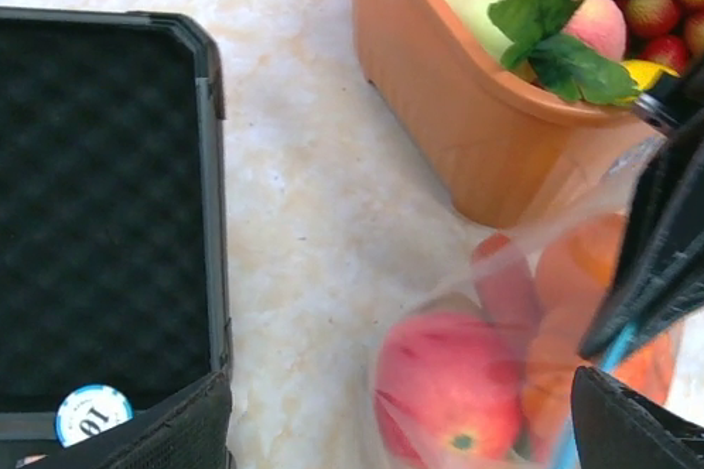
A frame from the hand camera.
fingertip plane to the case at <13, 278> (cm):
14.3
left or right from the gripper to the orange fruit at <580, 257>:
right
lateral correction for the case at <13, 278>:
left
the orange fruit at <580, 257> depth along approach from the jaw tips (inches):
4.2
